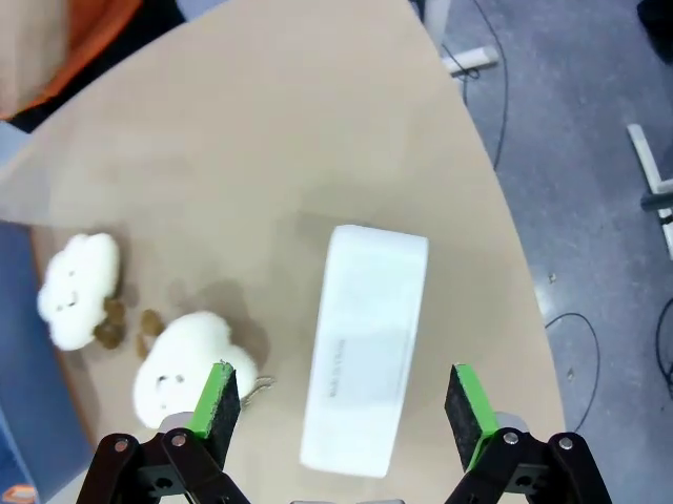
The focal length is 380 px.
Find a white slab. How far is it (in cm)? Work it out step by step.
Pixel: (364, 347)
Edges: (314, 344), (411, 359)
Apparent span = √((411 - 314)² + (359 - 344)²) = 98 px
True span ≈ 4.8 cm
Depth = focal length · true span / apparent span = 380 · 4.8 / 98 = 18.6 cm
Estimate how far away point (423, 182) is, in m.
0.238
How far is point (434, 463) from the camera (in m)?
0.237
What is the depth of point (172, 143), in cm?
26.6
